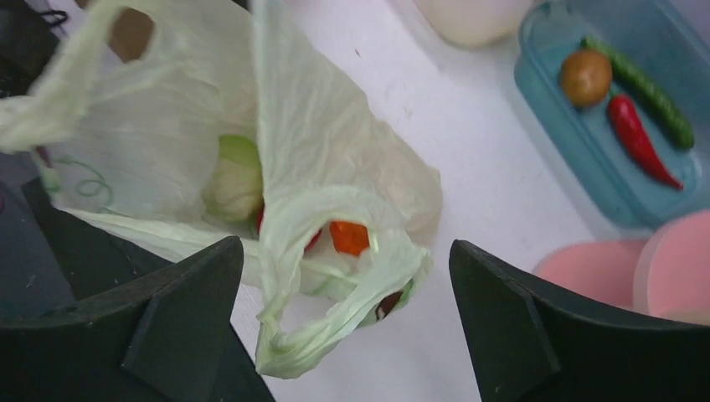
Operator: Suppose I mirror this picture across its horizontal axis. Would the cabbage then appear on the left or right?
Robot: left
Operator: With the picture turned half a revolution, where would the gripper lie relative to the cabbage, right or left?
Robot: left
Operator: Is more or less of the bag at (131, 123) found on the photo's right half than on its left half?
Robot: less
